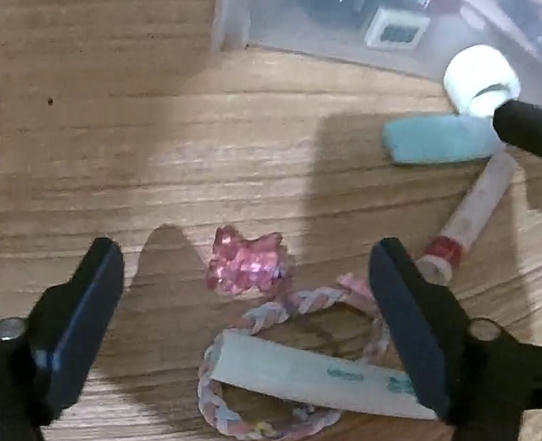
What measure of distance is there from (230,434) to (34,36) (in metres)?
0.19

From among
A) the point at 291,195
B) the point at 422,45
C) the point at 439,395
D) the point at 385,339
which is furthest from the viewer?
the point at 422,45

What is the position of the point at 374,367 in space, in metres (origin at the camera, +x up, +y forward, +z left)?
(-0.046, 0.122, -0.031)

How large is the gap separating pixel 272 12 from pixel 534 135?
0.414 feet

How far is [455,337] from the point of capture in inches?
3.00

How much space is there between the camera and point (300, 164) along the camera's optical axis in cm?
17.2

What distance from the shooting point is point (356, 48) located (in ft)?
0.64

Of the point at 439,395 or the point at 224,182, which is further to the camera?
the point at 224,182

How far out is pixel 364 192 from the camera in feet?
0.57

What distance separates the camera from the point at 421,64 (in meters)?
0.21

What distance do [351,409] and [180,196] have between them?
95 millimetres

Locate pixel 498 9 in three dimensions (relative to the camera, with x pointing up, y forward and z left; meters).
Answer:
(0.096, 0.166, -0.114)

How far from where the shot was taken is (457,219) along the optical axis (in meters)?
0.16

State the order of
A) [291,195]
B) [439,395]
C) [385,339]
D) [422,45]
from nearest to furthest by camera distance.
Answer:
[439,395] → [385,339] → [291,195] → [422,45]

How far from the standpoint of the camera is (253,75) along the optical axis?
0.19 metres

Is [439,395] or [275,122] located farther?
[275,122]

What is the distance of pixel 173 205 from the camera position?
15.1 cm

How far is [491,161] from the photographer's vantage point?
186 mm

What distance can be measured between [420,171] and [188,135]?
10.5 centimetres

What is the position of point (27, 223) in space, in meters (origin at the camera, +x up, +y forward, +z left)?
(-0.004, 0.134, 0.086)

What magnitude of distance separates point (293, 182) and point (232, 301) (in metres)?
0.06

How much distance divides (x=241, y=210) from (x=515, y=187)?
0.14m
